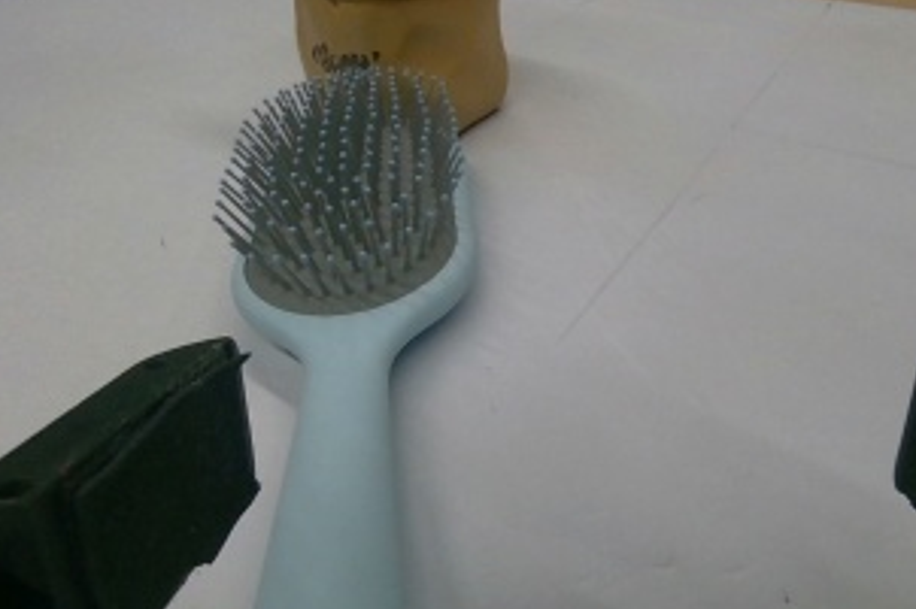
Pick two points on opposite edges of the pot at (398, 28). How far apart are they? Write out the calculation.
Physical span ≈ 8.0 cm
Edges: (301, 54), (505, 54)
Apparent span = 505 − 301 = 204 px
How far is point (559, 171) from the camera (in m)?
0.247
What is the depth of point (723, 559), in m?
0.139
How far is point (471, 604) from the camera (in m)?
0.135
